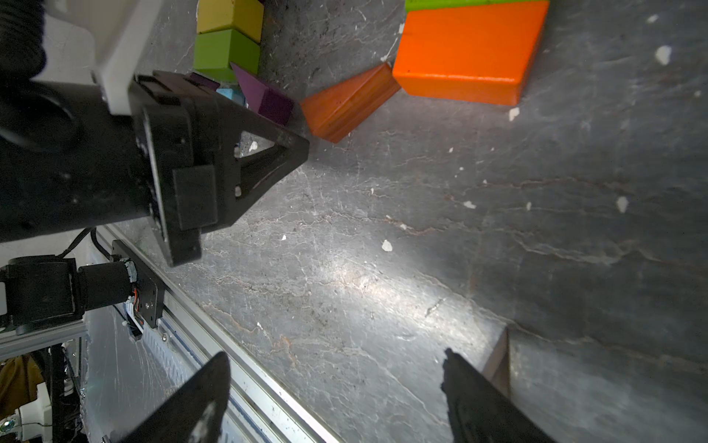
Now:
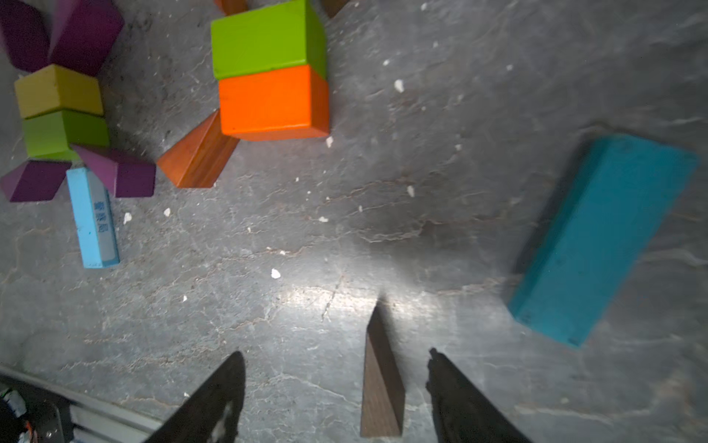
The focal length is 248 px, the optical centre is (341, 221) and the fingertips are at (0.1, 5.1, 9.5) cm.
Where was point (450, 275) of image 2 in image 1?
[646, 332]
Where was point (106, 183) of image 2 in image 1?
[250, 104]
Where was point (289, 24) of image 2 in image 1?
out of view
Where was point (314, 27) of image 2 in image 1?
out of view
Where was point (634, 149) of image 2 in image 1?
out of view
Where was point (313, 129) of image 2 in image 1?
[514, 89]
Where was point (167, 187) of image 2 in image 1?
[299, 126]
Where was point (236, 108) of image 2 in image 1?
[420, 46]
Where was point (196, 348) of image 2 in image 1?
[280, 287]
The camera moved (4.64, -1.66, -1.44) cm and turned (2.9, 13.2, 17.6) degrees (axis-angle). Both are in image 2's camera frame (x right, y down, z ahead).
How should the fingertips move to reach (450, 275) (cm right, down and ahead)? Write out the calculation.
Same point in image 1: (646, 332)
Lens distortion: small
Without the rotation = (646, 332) rotated by (-2.9, -13.2, -17.6) degrees = (551, 251)
Shift in x = 551 - 450 = 101 px
Pixels from centre = 551 - 341 = 210 px
Depth = (focal length · move right - pixels from centre · move ahead) / shift = (248 · 4.64 - 210 · (-1.44)) / 101 = (1150.72 - (-302.4)) / 101 = 1453.12 / 101 = 14.4 cm
Right of the camera ≈ 6.3 cm
Down from the camera ≈ 2.9 cm
Offset = (right, down, depth) - fingertips = (6.3, 2.9, 14.4) - (0.1, 5.1, 9.5) = (6.2, -2.2, 4.9) cm
Between the fingers? no
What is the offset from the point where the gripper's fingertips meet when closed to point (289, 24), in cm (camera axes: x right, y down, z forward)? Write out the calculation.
Same point in image 1: out of view, so can't triangulate
Estimated depth ≈ 12.8 cm
Right of the camera ≈ -2.7 cm
Down from the camera ≈ -9.5 cm
Offset = (right, down, depth) - fingertips = (-2.7, -9.5, 12.8) - (0.1, 5.1, 9.5) = (-2.8, -14.6, 3.3) cm
Between the fingers? no
